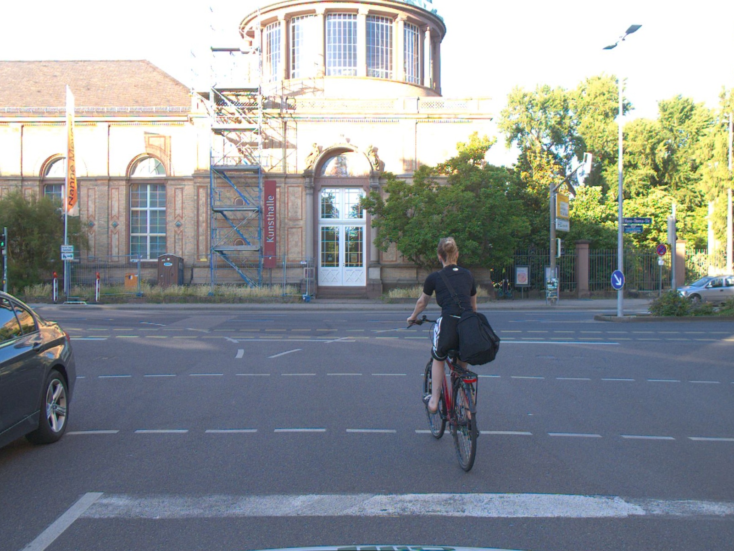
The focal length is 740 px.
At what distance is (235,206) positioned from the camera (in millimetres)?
40584

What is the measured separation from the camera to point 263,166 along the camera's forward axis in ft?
133

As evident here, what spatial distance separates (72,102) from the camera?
1469 inches

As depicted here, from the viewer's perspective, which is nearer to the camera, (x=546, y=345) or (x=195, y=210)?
(x=546, y=345)

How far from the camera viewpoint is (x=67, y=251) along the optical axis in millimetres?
35393

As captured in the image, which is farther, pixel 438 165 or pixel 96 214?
pixel 96 214

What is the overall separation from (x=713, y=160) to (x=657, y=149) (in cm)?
2472

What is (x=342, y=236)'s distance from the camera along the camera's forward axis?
4110 cm

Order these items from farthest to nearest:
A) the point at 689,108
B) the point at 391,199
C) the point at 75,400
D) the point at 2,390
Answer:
the point at 689,108 → the point at 391,199 → the point at 75,400 → the point at 2,390

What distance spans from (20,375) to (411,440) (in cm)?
342

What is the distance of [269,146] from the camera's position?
1600 inches

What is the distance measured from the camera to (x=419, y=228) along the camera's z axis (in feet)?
119

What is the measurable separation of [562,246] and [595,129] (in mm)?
29718

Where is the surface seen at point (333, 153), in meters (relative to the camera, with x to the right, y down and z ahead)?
(-1.85, -6.42, 40.77)

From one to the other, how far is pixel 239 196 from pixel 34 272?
1117 cm

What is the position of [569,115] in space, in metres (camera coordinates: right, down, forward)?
(20.60, -15.45, 75.59)

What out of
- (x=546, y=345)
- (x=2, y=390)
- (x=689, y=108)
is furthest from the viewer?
(x=689, y=108)

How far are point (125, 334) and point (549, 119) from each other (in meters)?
63.7

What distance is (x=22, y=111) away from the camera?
138 ft

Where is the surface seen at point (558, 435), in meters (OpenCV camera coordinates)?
(1.88, 1.49, 7.27)

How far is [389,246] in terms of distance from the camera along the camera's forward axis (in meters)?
40.9

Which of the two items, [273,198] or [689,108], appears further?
[689,108]

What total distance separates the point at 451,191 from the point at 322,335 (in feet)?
66.8
